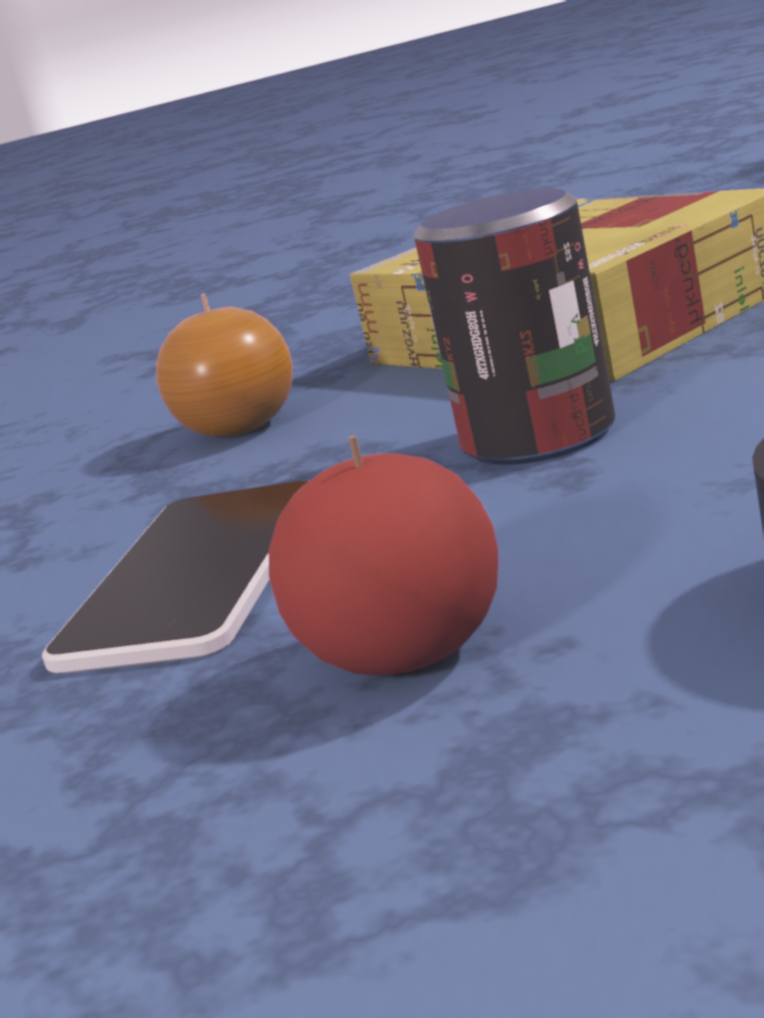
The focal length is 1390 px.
Prompt: I want the one farther from the camera, point x=725, y=201 or point x=345, y=487.
Response: point x=725, y=201

Prompt: I want the one farther from the camera, point x=289, y=591 or the can located at x=516, y=325.
Response: the can located at x=516, y=325

Prompt: I want the one farther from the camera, point x=401, y=904 or the phone located at x=177, y=585.
Response: the phone located at x=177, y=585

Prompt: I want the one farther from the camera, point x=355, y=468 or point x=632, y=541.
Response: point x=632, y=541

Prompt: Report the depth value at point x=329, y=649. I need it in millimetres.
Response: 444 millimetres

Prompt: how far is the phone located at x=177, y=585 from the can located at x=516, y=325 in real life
I need it in millimetres.
Response: 182 millimetres

